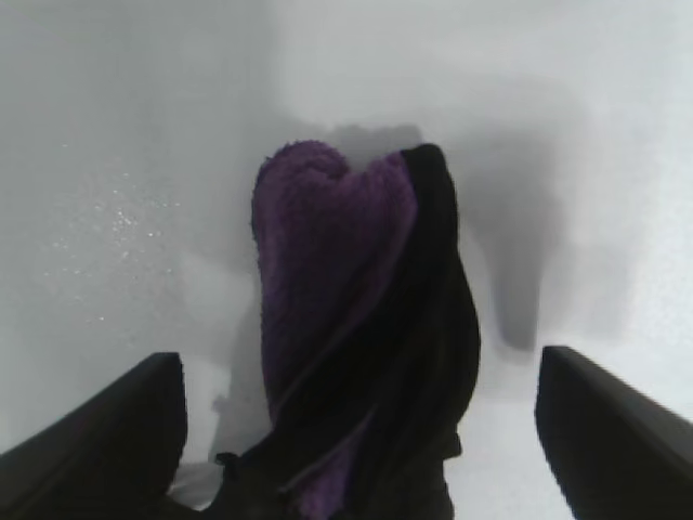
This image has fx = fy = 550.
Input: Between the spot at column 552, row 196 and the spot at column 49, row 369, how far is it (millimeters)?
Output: Straight line: 156 mm.
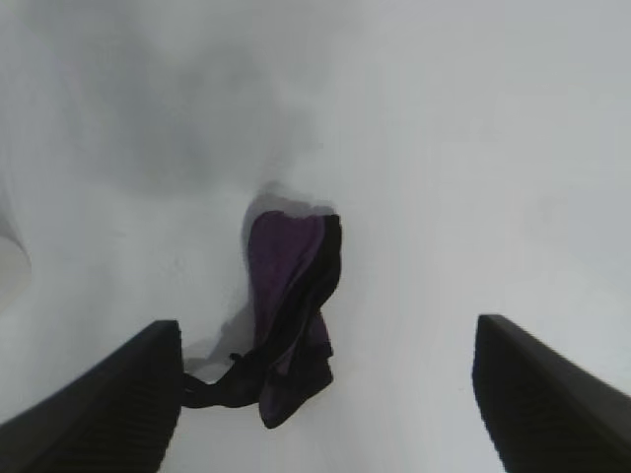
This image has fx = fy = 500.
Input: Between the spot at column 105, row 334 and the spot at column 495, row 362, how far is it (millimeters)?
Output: Straight line: 249 mm.
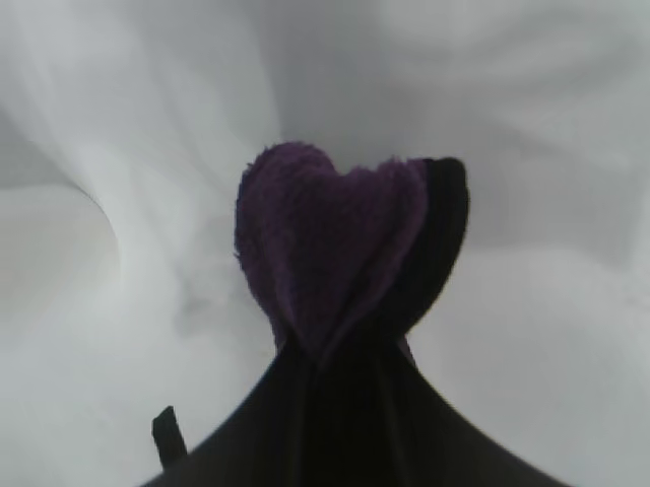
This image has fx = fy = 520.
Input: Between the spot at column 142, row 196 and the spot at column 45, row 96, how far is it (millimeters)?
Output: Straight line: 55 mm.
